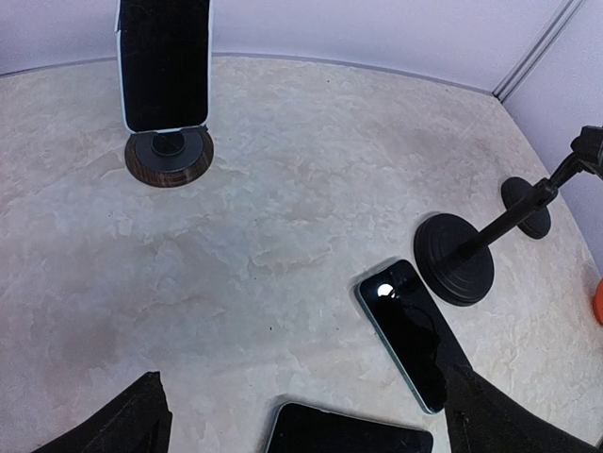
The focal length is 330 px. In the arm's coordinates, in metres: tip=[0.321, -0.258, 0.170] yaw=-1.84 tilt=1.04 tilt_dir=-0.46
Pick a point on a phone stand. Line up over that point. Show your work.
Phone stand: at (455, 263)
Where the gripper would land: (242, 404)
Offset right in the image ≈ 0.221 m
Offset up in the image ≈ 0.137 m
Image right, in the arm's axes = (cos(yaw), sin(yaw)) = (cos(-1.84), sin(-1.84)) = (-0.266, -0.964)
Image up, in the arm's axes = (-sin(yaw), cos(yaw)) = (0.964, -0.266)
Move = offset right × image right + offset up × image up = 0.221 × (-0.266, -0.964) + 0.137 × (0.964, -0.266) = (0.073, -0.249) m
Target = tip + move = (0.321, -0.258) + (0.073, -0.249) = (0.394, -0.507) m
Length of the move = √(0.073² + (-0.249)²) = 0.259 m
Lined up already (within 0.02 m)? 0.259 ≥ 0.02, so no
